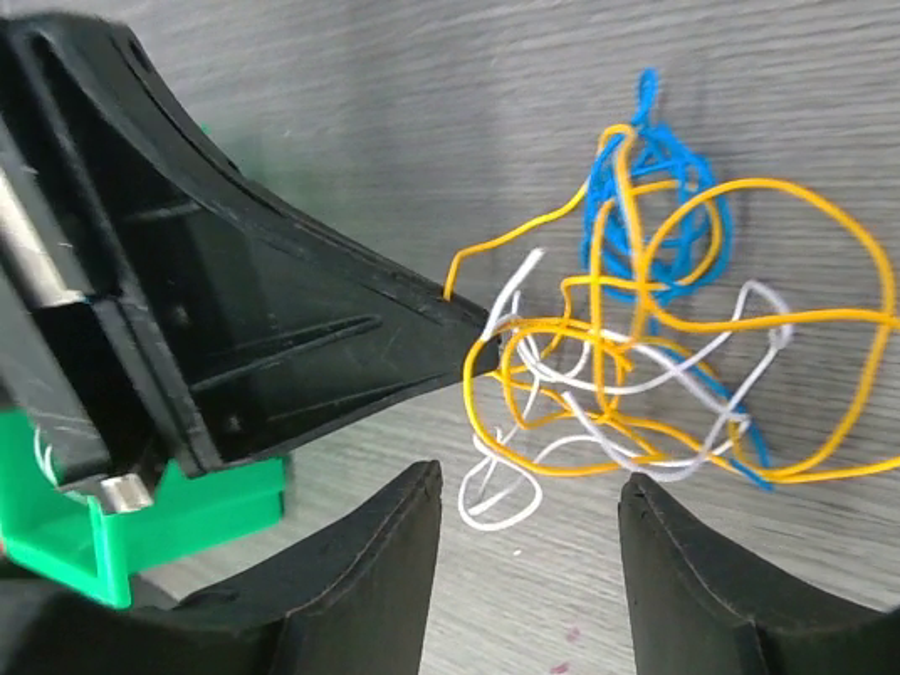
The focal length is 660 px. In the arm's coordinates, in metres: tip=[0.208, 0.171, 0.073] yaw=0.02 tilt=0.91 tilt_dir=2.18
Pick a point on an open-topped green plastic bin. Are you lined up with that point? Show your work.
Open-topped green plastic bin: pixel (57, 536)
Going straight down, the gripper lands at: (638, 441)
Gap right in the picture ≈ -0.246 m
Gap up in the picture ≈ -0.064 m
Picture right, in the arm's axes = (cos(yaw), sin(yaw)) = (cos(0.02), sin(0.02)) = (1.000, 0.020)
Picture up, in the arm's axes = (-sin(yaw), cos(yaw)) = (-0.020, 1.000)
Move = gap right × picture right + gap up × picture up = -0.246 × (1.000, 0.020) + (-0.064) × (-0.020, 1.000) = (-0.245, -0.069) m
Target = tip + move = (0.208, 0.171) + (-0.245, -0.069) = (-0.037, 0.102) m
Length of the move = √((-0.245)² + (-0.069)²) = 0.255 m
Lined up (within 0.02 m)? 0.255 ≥ 0.02, so no
